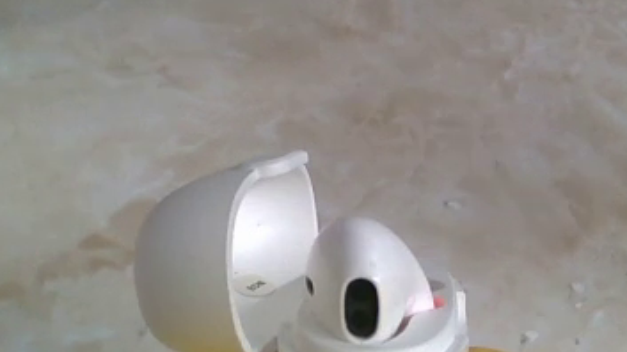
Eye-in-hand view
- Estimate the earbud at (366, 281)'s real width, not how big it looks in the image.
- 1.2 centimetres.
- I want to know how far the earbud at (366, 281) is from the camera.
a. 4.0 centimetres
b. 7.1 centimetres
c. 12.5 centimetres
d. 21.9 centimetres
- b.
